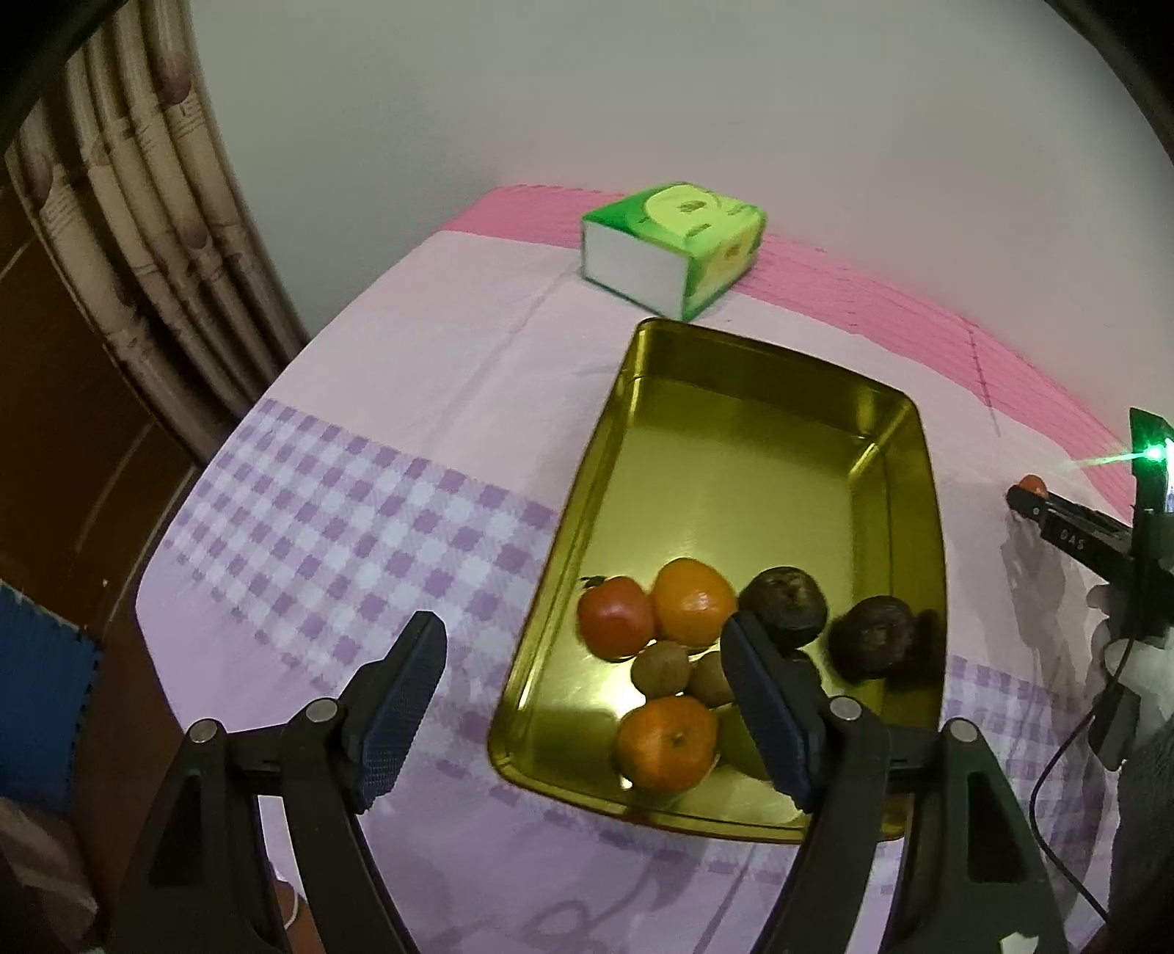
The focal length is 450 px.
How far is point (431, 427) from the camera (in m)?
0.26
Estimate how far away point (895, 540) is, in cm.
21.7
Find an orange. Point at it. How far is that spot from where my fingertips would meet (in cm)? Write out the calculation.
Where the fingertips would meet: pixel (583, 615), depth ≈ 13.1 cm
Orange: pixel (695, 601), depth ≈ 18.0 cm
Forward = object depth − fingertip depth = 18.0 − 13.1 = 4.9 cm
Right of the fingertips ≈ 4.6 cm
Down from the fingertips ≈ 0.8 cm
Distance = √(forward² + right² + down²) = √(4.9² + 4.6² + 0.8²) = 6.8 cm
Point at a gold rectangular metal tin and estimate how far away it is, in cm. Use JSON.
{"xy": [731, 452], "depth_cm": 25.1}
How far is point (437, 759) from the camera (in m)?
0.17
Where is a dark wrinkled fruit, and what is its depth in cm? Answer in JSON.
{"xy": [784, 597], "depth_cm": 18.3}
